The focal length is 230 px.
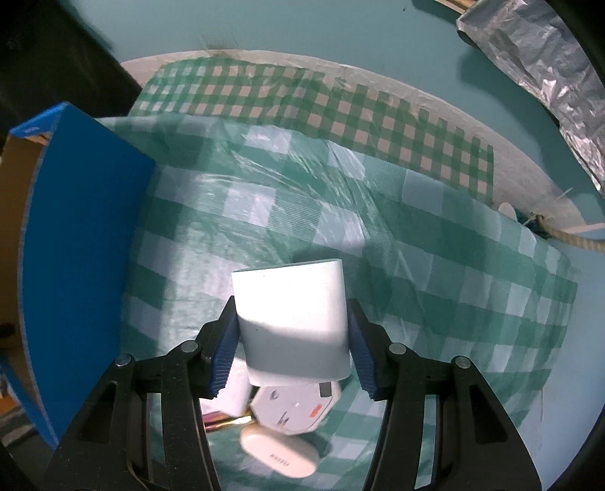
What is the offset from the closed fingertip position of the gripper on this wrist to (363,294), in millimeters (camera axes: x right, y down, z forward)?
(49, 0, 30)

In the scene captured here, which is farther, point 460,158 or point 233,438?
point 460,158

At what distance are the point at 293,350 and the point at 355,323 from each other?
31mm

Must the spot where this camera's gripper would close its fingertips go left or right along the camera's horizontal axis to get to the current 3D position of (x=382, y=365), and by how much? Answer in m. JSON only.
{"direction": "right", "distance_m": 0.029}

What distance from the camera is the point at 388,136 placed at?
510mm

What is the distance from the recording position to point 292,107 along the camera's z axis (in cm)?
50.7

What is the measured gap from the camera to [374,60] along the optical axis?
1.380ft

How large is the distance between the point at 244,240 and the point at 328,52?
22.87 inches

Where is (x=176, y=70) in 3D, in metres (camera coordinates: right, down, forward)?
(-0.398, -0.595, 0.554)

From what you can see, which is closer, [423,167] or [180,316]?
[180,316]

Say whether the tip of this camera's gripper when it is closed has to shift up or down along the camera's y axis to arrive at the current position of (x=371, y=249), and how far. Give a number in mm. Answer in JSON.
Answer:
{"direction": "up", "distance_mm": 33}

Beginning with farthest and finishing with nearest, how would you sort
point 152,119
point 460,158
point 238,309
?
point 460,158 → point 152,119 → point 238,309

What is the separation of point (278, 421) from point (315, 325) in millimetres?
102

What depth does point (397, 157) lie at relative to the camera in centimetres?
51.0

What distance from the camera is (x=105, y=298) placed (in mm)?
147

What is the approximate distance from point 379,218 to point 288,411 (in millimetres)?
155

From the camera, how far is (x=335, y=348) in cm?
10.1

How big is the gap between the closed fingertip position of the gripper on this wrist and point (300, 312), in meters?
0.028

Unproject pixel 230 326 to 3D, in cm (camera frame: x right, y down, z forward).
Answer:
(-2.7, 3.5, 9.3)

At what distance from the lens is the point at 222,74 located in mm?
549

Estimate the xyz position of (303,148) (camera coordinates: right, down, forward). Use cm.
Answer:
(0.8, -7.3, 16.8)

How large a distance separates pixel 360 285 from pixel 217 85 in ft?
2.303

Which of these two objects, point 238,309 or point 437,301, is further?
point 437,301

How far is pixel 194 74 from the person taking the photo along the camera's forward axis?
0.555 meters

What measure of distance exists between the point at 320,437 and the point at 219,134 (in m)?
0.276

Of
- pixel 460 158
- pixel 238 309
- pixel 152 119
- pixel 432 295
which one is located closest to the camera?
pixel 238 309

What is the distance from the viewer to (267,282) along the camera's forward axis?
10.4 cm
